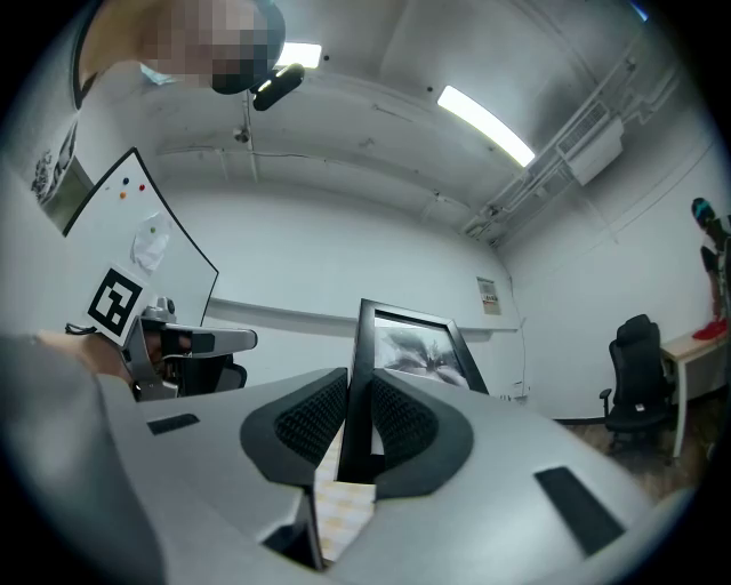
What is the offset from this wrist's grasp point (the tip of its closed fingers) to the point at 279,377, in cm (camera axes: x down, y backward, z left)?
(70.1, -121.8, 73.8)

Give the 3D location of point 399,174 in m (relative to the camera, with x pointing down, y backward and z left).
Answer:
(-1.441, -1.876, -0.422)

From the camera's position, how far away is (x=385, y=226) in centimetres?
209.4

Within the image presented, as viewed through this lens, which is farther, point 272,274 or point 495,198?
point 495,198

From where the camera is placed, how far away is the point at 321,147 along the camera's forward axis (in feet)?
5.571

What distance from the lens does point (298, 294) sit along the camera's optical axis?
1.477 metres

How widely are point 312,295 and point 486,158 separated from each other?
8.785 ft

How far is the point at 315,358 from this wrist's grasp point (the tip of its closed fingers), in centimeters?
154.3

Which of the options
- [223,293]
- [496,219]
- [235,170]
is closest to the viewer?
[223,293]

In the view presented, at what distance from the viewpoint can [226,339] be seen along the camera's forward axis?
136 mm

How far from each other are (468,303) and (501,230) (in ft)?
5.437

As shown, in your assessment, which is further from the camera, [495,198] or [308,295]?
[495,198]

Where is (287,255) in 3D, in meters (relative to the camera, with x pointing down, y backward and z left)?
(-0.348, -1.582, 0.756)

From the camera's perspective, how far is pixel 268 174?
1.803m

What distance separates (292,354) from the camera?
143.5 centimetres

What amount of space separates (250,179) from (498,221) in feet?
12.288

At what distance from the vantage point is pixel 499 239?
261.2 cm

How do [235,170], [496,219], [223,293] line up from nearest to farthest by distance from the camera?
[223,293] → [235,170] → [496,219]

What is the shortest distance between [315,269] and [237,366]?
3.447 ft

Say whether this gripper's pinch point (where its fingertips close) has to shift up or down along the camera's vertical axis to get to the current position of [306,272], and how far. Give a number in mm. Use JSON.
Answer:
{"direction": "up", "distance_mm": 228}

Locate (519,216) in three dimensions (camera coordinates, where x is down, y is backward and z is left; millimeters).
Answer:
(-1262, -2217, -2606)

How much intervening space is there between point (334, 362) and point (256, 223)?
165.2 cm

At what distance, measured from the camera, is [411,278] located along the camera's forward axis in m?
1.892

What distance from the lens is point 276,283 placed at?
4.769 ft

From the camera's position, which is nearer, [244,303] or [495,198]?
[244,303]

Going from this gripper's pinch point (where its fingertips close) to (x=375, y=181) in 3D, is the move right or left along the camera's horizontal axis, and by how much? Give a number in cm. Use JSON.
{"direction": "right", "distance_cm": 13.6}

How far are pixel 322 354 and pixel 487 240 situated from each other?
3239 mm
